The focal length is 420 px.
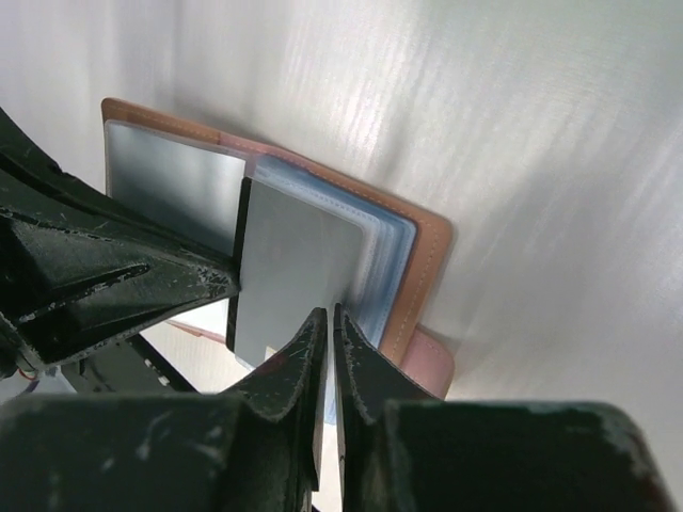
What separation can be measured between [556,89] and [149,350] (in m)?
0.278

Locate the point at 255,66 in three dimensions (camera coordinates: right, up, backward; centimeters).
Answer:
(-3.3, 7.5, -16.2)

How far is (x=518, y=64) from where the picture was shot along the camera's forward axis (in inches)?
4.32

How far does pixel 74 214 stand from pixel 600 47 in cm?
17.0

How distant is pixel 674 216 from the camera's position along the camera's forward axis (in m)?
0.099

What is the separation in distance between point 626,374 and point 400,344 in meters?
0.069

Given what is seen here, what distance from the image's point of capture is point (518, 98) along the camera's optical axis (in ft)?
0.367

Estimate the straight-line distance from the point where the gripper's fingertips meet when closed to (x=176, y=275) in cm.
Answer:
6.6

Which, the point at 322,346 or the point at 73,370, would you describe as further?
the point at 73,370

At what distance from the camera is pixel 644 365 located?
0.363ft

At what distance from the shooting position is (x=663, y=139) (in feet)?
0.316

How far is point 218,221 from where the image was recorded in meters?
0.176

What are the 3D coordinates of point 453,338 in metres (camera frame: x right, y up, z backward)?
(0.038, -0.027, -0.143)

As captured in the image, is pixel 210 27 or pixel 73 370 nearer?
pixel 210 27

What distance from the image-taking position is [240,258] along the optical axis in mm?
175

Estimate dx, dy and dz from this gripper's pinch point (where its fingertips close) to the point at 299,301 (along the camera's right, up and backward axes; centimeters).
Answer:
(-1.3, 0.4, -1.5)

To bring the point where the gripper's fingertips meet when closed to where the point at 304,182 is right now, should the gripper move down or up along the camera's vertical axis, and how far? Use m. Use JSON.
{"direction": "up", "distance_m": 0.048}

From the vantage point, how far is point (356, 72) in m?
0.138

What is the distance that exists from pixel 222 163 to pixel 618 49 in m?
0.133

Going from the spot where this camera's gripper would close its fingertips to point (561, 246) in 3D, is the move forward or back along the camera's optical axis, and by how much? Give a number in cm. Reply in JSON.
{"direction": "back", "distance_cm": 3.4}

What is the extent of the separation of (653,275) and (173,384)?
0.872 feet

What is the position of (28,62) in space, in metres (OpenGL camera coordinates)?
(-0.207, 0.130, -0.273)

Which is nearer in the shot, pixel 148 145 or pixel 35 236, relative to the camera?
pixel 35 236

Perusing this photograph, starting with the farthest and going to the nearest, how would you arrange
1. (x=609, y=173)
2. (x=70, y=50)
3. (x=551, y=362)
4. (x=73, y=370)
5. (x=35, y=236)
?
(x=73, y=370)
(x=70, y=50)
(x=35, y=236)
(x=551, y=362)
(x=609, y=173)

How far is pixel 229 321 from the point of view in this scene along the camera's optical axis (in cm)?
19.1

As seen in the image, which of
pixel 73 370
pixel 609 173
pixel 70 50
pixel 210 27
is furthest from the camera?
pixel 73 370

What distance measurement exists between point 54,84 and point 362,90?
0.757ft
